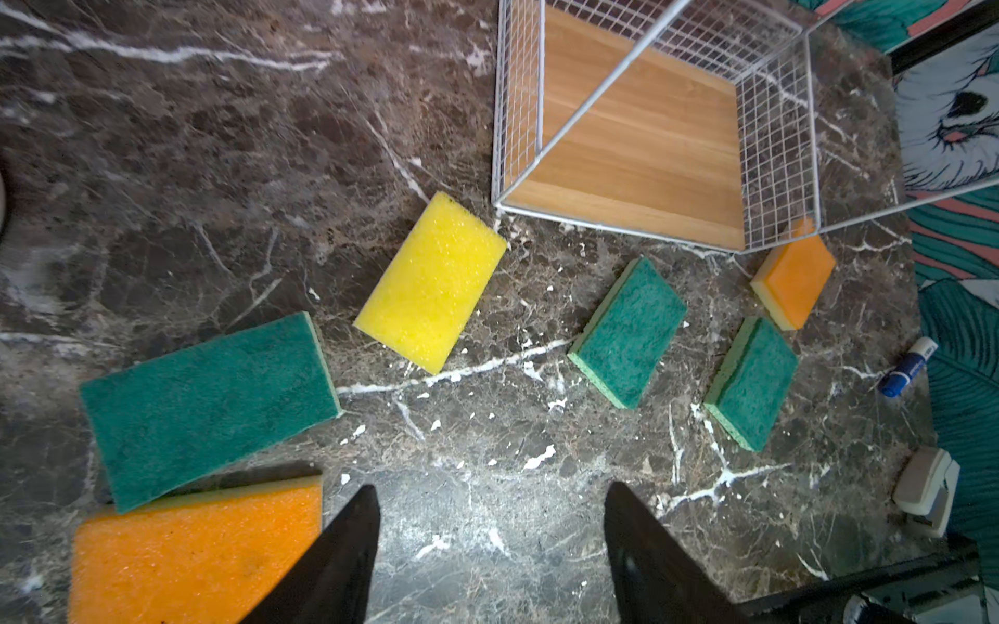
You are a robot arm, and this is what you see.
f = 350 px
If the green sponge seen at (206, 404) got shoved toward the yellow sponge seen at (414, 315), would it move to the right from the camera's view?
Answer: yes
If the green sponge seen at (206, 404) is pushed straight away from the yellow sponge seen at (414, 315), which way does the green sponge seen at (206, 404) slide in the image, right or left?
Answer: left
